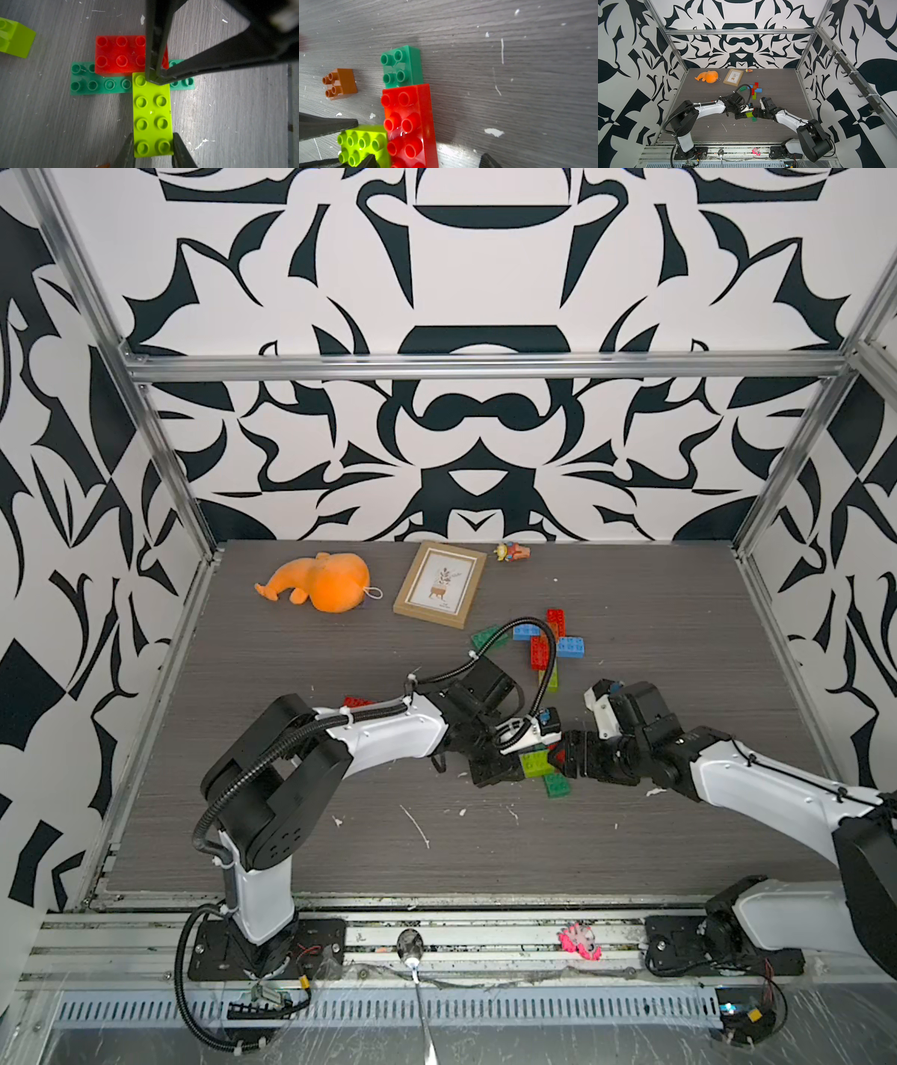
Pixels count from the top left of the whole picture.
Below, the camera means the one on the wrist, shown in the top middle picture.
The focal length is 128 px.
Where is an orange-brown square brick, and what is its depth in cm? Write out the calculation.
Pixel: (339, 84)
Edges: (327, 86), (354, 79)
Size in the image = √((354 - 327)² + (86 - 79)²) = 28 px
True size ≈ 3.8 cm
Depth = focal length · true size / size in the image = 128 · 3.8 / 28 = 17.4 cm
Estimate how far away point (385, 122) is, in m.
0.10
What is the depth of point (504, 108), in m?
0.09
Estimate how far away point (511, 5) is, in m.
0.09
